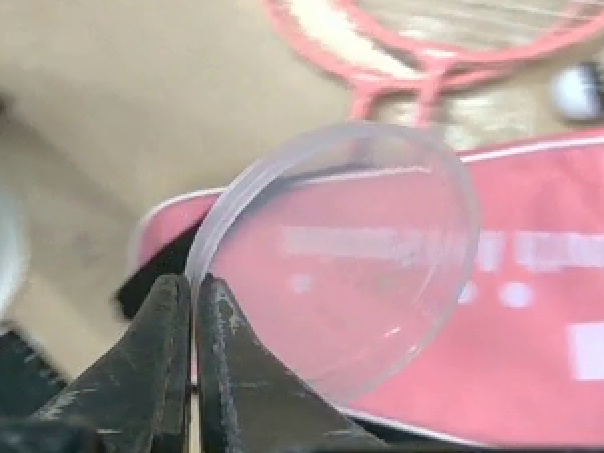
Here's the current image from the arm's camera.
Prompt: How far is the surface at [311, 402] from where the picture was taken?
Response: About 88 mm.

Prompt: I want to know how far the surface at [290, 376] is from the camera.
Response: About 96 mm.

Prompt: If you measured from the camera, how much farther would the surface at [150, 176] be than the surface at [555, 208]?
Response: About 106 mm.

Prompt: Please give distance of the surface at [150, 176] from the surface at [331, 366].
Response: About 329 mm.

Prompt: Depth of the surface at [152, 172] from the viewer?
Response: About 474 mm.

